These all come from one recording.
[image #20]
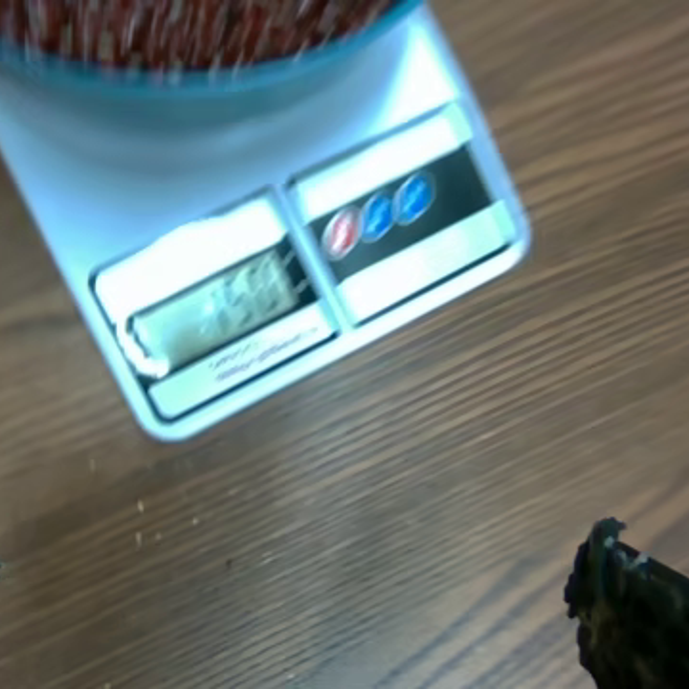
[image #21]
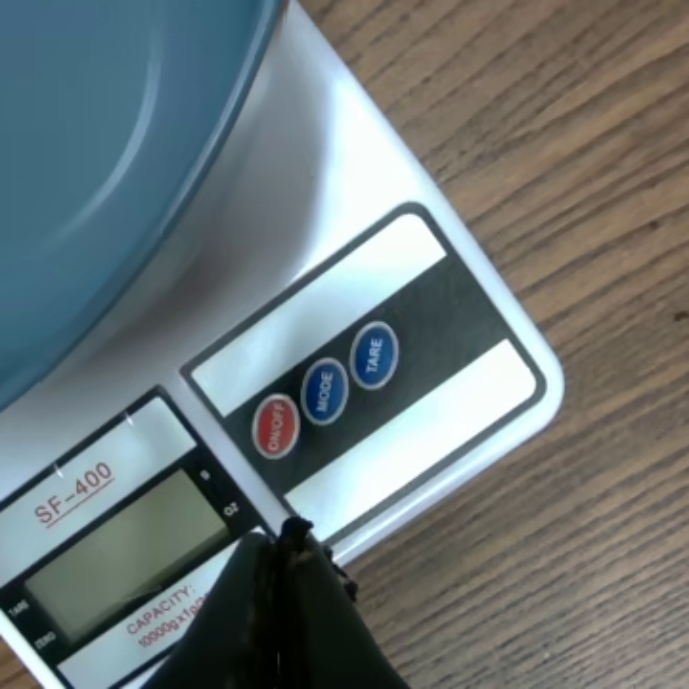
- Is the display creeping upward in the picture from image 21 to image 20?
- Yes
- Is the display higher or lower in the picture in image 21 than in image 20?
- Lower
